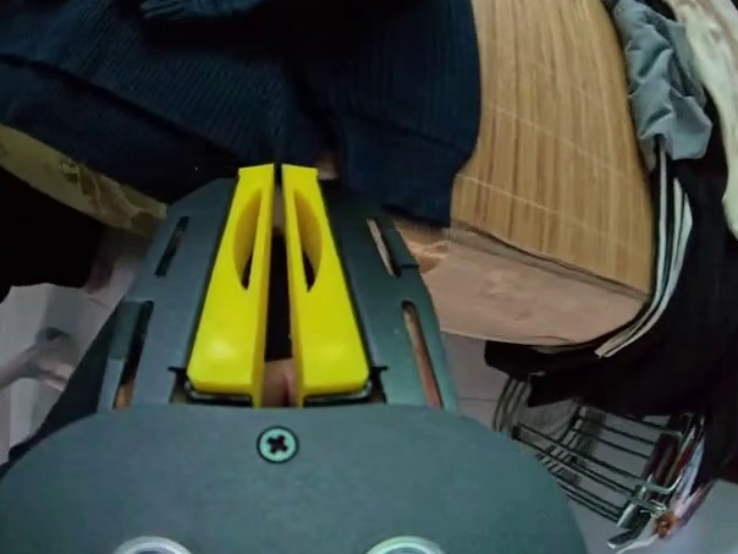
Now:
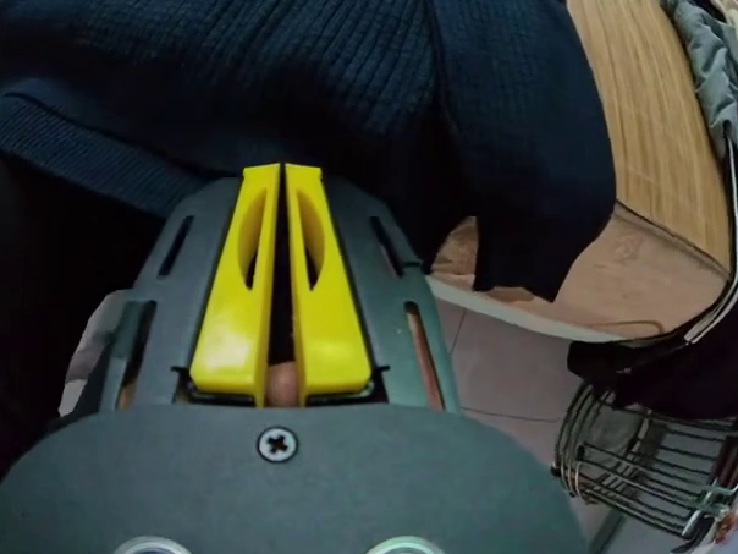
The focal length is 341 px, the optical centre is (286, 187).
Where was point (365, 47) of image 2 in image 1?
[210, 87]
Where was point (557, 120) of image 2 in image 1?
[427, 154]
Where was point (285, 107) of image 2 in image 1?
[128, 158]
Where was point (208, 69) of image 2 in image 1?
[62, 120]
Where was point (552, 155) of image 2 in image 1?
[413, 196]
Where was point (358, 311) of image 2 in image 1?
on the gripper
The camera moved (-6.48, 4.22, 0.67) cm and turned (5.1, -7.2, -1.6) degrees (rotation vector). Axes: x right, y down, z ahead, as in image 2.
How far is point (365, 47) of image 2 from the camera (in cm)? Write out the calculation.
In image 1: (210, 87)
Lens distortion: too large to triangulate
Depth ~ 19.0 cm
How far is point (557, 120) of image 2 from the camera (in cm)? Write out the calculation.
In image 1: (427, 154)
Lens distortion: too large to triangulate
Depth ~ 17.4 cm
